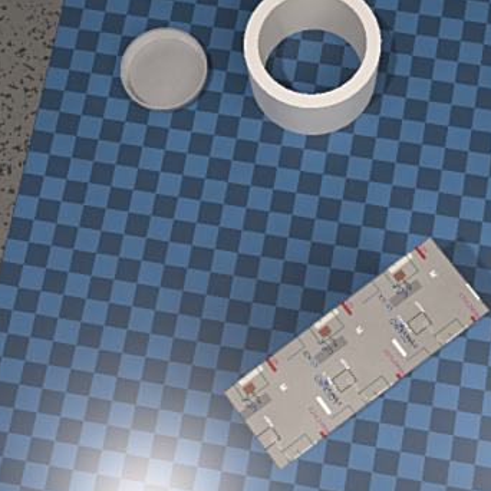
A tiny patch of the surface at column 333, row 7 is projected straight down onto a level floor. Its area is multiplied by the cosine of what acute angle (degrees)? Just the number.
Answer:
90
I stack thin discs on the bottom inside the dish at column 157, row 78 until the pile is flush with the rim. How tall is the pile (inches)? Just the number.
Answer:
0.3
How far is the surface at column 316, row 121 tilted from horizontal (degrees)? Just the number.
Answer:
90
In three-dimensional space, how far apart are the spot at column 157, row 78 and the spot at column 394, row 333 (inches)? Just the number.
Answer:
11.3
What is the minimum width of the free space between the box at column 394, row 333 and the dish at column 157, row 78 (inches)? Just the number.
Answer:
7.9
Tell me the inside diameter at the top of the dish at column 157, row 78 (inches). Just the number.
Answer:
2.4
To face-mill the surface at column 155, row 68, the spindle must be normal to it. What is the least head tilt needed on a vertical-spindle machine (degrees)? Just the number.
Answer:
0
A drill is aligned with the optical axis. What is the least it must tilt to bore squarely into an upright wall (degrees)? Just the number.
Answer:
75
